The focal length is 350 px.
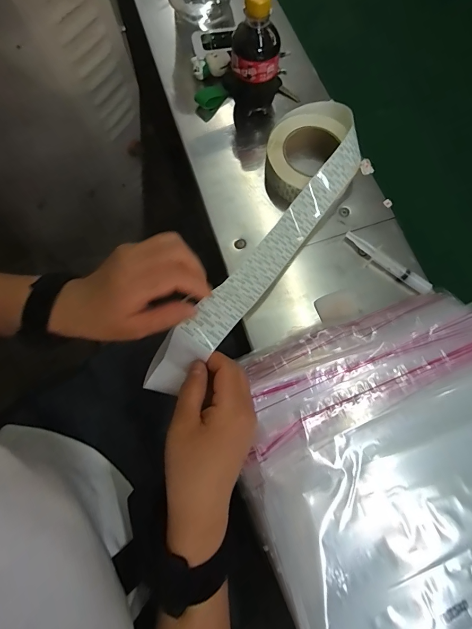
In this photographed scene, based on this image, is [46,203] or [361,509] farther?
[46,203]

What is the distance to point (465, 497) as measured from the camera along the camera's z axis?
1.085 ft

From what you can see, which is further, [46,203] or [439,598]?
[46,203]

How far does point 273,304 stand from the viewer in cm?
42.6

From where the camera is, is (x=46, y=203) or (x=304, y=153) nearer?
(x=304, y=153)

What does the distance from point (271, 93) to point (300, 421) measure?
0.447 metres

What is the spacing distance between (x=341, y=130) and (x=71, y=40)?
1.348 feet

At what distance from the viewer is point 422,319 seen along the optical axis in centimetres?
36.8

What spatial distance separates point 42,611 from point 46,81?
0.594 meters

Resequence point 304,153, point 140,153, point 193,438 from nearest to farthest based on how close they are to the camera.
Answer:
point 193,438 < point 304,153 < point 140,153

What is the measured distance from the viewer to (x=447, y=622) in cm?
31.3

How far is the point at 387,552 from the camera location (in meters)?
0.322

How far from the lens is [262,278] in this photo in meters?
0.375

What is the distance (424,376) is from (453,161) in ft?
1.251

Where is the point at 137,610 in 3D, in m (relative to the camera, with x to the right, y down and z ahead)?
(-0.085, 0.257, 0.373)

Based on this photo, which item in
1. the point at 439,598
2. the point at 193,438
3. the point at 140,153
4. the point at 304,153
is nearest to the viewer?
the point at 193,438

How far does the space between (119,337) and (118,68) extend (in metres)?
0.515

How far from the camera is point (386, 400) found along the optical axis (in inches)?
13.71

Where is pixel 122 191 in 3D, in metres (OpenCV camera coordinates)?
(-0.264, -0.296, 0.794)

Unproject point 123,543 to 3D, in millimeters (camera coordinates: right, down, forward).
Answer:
(-102, 207, 379)

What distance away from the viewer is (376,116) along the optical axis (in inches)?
19.82

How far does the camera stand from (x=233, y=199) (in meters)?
0.447

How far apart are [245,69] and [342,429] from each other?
42.1 cm
